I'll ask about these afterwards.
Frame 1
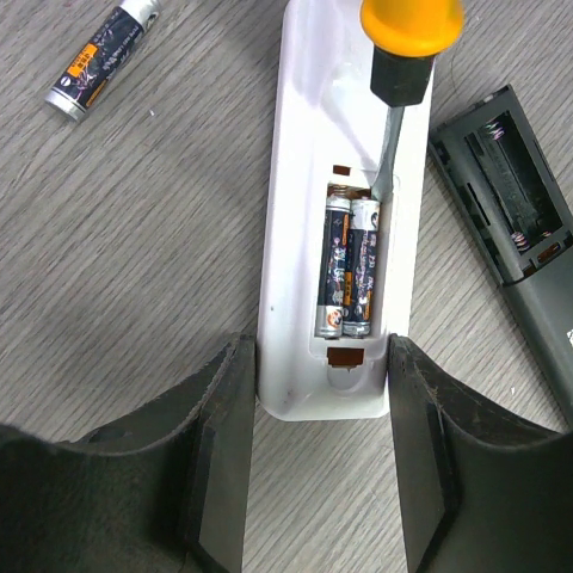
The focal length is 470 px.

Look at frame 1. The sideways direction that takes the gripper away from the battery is right.
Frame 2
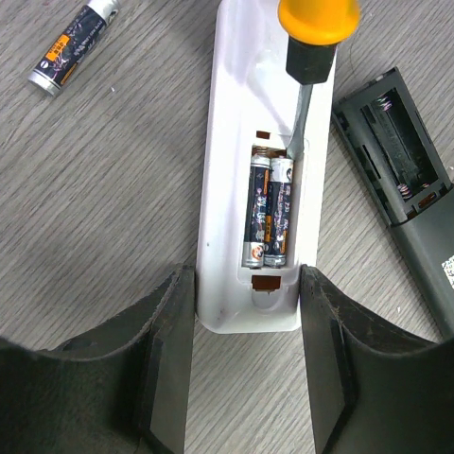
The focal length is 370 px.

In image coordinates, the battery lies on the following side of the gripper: left.
